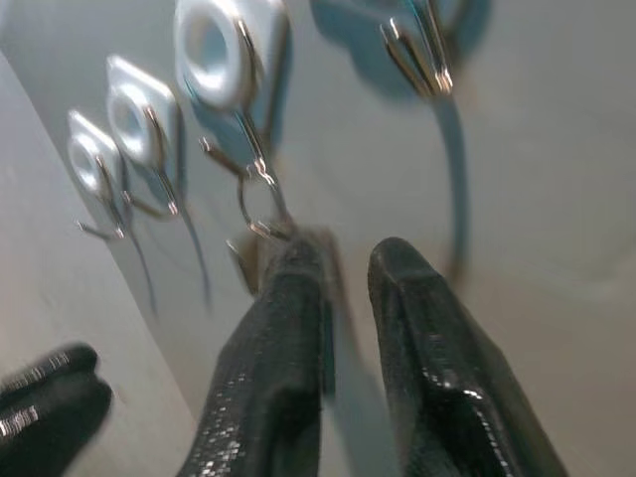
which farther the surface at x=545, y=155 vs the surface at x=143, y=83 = the surface at x=143, y=83
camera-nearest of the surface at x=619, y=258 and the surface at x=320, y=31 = the surface at x=619, y=258
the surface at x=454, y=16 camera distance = 7.4 cm
